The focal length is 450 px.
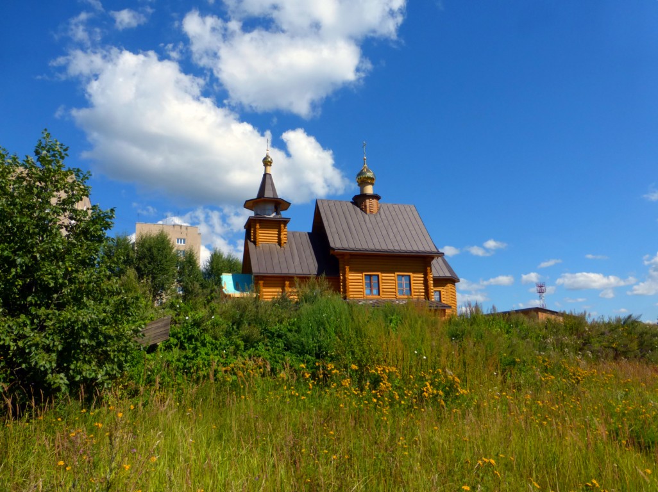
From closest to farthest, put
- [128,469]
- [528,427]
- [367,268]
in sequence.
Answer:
[128,469]
[528,427]
[367,268]

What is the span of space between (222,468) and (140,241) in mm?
34860

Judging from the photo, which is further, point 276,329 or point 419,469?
point 276,329

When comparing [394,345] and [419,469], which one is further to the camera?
[394,345]

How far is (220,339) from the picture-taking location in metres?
8.59

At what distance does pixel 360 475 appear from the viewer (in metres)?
3.92

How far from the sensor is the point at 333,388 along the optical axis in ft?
22.3

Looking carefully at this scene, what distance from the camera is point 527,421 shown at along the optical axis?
557 cm

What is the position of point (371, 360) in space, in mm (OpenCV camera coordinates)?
(747, 2048, 8039)

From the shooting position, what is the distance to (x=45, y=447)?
13.7ft

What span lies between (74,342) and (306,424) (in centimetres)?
313

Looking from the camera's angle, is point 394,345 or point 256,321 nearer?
point 394,345

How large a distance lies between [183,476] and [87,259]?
3.79 m

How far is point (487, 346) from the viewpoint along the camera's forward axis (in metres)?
9.68

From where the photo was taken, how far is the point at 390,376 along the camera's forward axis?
745cm

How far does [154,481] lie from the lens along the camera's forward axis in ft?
11.7

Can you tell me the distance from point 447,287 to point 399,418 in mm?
22684

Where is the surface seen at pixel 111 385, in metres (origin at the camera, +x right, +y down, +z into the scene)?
(-2.88, 1.85, 6.00)

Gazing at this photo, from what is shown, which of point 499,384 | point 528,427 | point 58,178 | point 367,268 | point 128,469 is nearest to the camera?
point 128,469

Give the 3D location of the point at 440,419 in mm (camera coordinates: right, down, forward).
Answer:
(1491, 2311, 6020)

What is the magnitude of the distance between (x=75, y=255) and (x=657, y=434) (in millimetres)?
7761

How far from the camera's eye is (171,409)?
5199 millimetres

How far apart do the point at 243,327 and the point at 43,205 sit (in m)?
4.42
